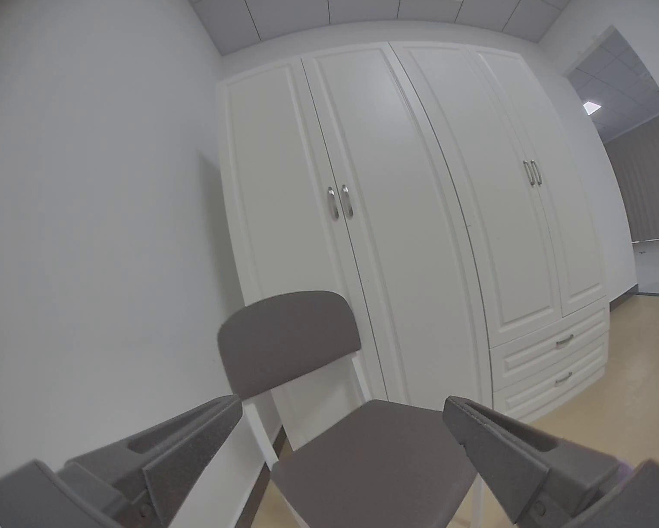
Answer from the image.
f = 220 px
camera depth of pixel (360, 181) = 72.4 centimeters
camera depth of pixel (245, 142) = 77.4 centimeters
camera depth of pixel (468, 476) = 22.4 centimeters
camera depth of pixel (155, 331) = 54.0 centimeters
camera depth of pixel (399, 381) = 66.4 centimeters
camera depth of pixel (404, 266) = 69.2 centimeters
